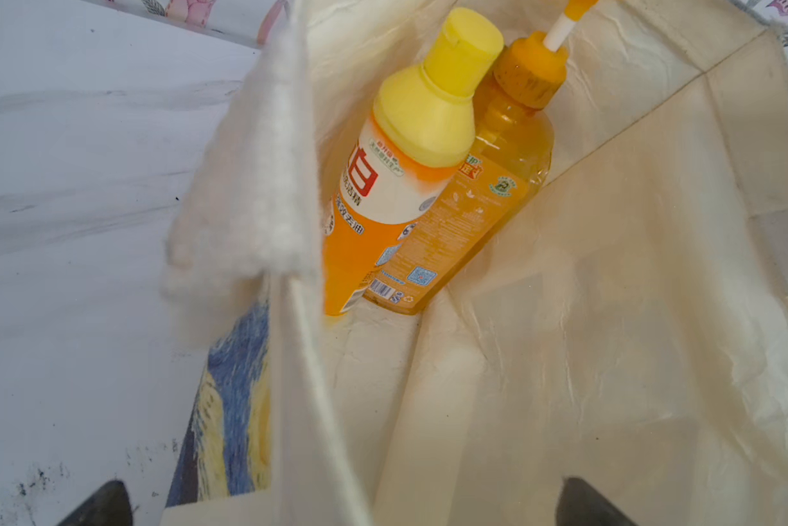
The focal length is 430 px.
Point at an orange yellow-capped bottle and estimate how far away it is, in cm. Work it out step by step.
Location: (415, 137)
Edges: (356, 142), (447, 183)
Apparent span = √((447 − 356)² + (183 − 142)²) = 100 px
True span ≈ 5.0 cm
Distance = focal length × true span ÷ apparent span = 430 × 5.0 ÷ 100 = 21.5 cm
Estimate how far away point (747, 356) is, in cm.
19.0
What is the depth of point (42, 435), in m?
0.260
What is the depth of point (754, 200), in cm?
19.5
